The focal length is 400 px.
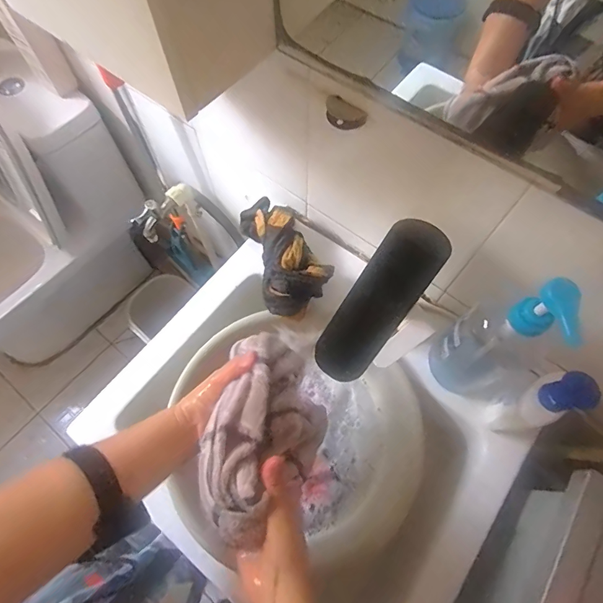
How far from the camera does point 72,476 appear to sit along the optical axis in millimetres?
336

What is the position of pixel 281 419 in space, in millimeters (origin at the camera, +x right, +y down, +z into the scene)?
(-20, 121, 413)

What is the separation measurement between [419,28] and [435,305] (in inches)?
66.98

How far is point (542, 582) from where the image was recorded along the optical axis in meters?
0.419

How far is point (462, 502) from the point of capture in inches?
20.26

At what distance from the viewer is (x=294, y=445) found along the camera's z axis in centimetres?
41.9

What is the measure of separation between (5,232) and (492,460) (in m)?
1.344

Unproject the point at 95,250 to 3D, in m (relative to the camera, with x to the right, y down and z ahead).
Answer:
(-0.584, -0.147, 1.128)

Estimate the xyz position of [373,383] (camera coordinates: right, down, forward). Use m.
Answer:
(0.113, 0.129, 0.627)

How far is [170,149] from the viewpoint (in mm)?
1019

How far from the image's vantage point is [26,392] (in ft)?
4.489

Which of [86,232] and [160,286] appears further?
[160,286]

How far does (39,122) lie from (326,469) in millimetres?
901

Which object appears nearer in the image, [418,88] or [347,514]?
[347,514]

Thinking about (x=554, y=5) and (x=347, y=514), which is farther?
(x=554, y=5)

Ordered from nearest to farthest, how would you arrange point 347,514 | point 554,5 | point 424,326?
point 424,326 → point 347,514 → point 554,5

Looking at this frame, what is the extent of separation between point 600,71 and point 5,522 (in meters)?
0.983

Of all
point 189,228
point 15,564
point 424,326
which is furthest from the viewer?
point 189,228

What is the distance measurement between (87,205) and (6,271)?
1.286 feet

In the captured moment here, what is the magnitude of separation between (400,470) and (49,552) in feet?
1.395

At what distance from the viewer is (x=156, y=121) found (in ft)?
3.132

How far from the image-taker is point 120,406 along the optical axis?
0.563 meters

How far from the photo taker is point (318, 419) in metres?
0.437
